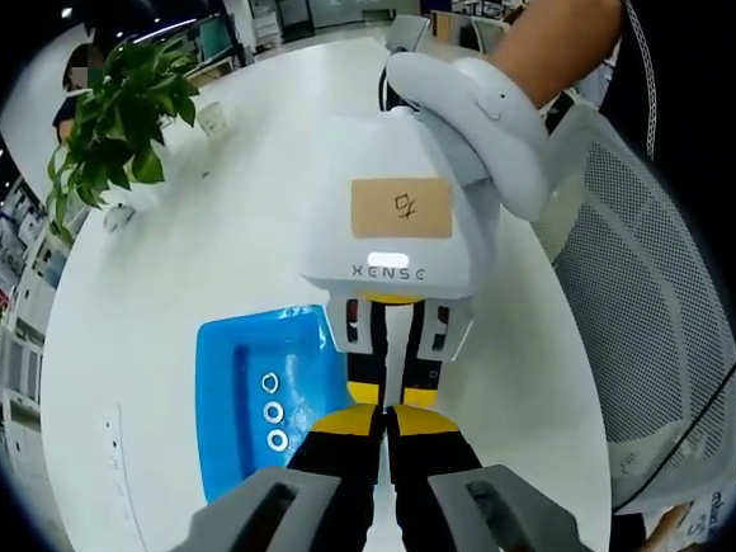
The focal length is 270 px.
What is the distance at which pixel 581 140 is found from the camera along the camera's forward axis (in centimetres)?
20.0

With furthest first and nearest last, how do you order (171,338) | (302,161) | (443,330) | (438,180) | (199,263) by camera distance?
(302,161) → (199,263) → (171,338) → (443,330) → (438,180)

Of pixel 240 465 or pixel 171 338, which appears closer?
pixel 240 465

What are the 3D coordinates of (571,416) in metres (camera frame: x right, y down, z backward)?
(0.184, 0.128, -0.166)

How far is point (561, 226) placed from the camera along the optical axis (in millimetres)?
273

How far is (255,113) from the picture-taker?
0.541 m

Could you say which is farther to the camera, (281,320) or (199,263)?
(199,263)

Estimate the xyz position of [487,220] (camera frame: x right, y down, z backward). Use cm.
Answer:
(3.8, -1.8, -7.9)

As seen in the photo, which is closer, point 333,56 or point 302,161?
point 302,161

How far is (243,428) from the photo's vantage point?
19.6 cm

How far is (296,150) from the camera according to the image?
0.406m

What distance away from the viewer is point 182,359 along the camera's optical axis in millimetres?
241

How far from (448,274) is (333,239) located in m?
0.031

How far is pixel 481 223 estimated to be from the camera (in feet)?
0.237

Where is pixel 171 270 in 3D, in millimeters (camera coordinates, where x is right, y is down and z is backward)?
(-282, -9, -310)

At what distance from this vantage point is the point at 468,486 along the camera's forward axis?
46 mm

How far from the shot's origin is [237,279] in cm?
28.4

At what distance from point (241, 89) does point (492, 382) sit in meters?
1.100

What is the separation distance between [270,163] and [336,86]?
34.2 centimetres

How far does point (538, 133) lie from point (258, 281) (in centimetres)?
28.5

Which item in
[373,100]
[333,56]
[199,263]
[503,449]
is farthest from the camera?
[333,56]

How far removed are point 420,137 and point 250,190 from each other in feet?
1.208

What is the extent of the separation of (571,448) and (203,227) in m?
0.521
